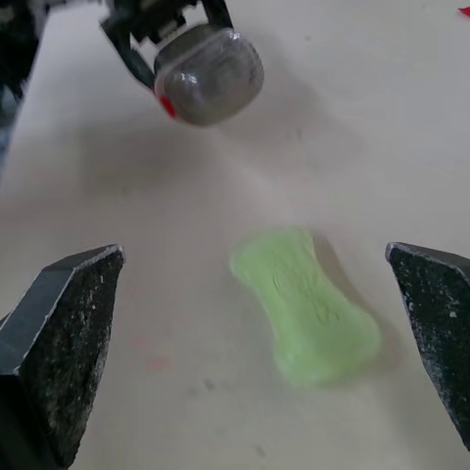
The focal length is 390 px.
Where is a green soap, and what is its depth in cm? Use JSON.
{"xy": [326, 337], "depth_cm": 17.6}
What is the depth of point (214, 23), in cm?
28.8
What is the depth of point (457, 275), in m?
0.073
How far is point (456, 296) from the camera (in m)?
0.073
